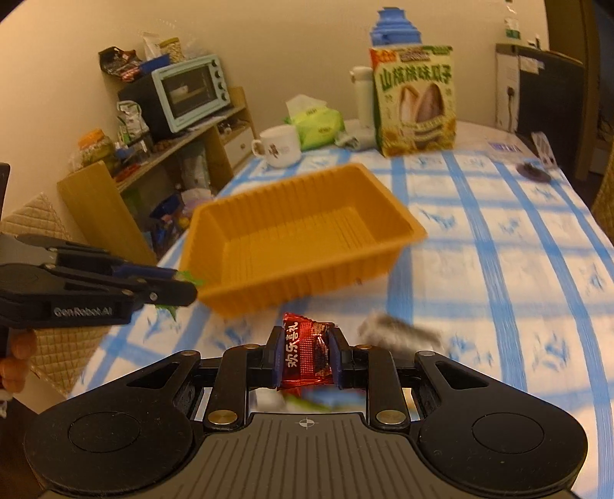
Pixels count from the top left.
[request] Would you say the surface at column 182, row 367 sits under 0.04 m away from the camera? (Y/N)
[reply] N
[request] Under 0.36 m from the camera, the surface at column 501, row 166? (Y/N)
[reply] N
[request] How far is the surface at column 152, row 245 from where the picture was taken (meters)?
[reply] 0.918 m
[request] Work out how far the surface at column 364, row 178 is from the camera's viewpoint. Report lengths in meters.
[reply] 0.395 m
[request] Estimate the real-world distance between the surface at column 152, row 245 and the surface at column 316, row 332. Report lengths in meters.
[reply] 0.964 m
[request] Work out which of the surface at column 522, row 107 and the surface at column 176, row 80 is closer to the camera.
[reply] The surface at column 522, row 107
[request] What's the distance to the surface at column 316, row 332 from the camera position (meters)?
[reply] 0.132 m
